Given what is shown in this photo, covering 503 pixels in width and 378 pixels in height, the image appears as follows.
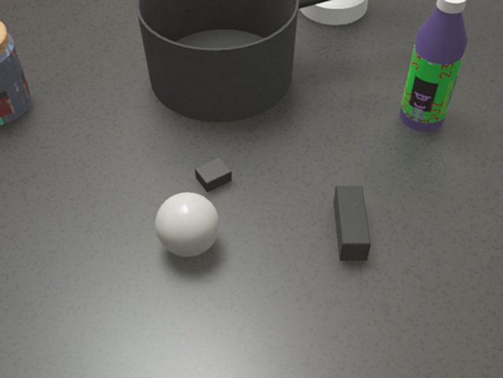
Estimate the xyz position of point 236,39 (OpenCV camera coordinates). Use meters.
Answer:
(-0.022, -0.213, 0.944)

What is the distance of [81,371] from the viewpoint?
61.9 centimetres

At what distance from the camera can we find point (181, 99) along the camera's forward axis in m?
0.824

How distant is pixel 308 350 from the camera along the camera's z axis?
2.073 ft

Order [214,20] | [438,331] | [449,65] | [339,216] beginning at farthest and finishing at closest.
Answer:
1. [214,20]
2. [449,65]
3. [339,216]
4. [438,331]

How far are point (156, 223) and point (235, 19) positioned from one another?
1.293 feet

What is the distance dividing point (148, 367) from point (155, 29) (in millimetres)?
468

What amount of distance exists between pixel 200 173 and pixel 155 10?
0.843ft

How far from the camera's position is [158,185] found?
770 millimetres

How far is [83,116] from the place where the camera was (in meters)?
0.846

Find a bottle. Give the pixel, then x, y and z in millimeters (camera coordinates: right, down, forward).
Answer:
(435,67), at (208, -138, 751)

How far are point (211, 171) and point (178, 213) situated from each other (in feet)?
0.374

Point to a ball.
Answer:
[187,224]

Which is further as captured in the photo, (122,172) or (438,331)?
(122,172)

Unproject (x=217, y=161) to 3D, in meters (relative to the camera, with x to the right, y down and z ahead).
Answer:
(-0.040, -0.032, 0.770)

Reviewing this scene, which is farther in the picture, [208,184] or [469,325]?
[208,184]

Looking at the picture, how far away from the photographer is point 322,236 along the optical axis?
720mm

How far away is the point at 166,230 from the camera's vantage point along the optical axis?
0.662m

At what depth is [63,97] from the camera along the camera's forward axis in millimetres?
871
